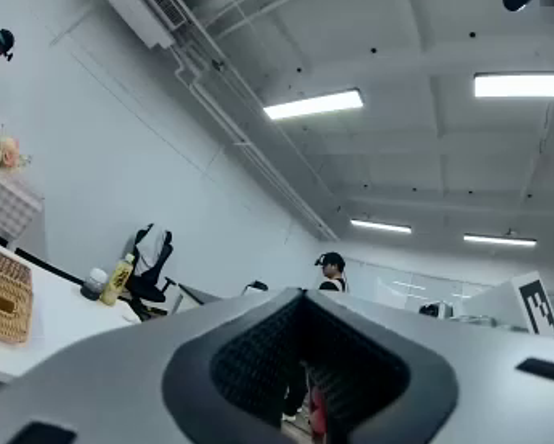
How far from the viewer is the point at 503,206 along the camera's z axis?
3412 mm

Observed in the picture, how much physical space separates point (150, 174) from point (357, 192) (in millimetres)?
4150

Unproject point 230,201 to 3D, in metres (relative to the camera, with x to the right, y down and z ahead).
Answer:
(-0.793, -0.329, 4.105)

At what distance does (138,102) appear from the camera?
268.9 centimetres

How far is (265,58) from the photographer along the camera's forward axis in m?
2.908

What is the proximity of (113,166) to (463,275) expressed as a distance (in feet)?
21.021

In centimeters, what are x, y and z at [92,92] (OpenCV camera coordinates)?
(-222.3, -140.0, 224.7)

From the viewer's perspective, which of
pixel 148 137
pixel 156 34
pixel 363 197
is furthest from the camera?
pixel 363 197

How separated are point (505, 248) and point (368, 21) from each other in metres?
5.426

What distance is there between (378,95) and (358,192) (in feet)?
8.961

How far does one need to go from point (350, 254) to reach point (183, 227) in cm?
392.8

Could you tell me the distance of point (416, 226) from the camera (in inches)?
210.44

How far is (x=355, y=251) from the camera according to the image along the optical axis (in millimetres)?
5764

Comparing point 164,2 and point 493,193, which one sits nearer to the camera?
point 164,2

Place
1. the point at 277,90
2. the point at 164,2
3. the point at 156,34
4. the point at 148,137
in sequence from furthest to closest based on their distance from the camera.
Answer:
the point at 277,90, the point at 148,137, the point at 156,34, the point at 164,2

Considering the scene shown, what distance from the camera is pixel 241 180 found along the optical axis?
13.825ft

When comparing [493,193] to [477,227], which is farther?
[477,227]

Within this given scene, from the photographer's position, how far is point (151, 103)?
2.819m

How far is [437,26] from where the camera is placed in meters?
1.575

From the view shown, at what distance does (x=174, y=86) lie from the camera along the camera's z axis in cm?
296.3

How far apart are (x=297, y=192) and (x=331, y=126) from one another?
1495mm

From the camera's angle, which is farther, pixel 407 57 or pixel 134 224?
pixel 134 224

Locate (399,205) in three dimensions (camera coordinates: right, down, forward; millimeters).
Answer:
(2590, -297, 4789)
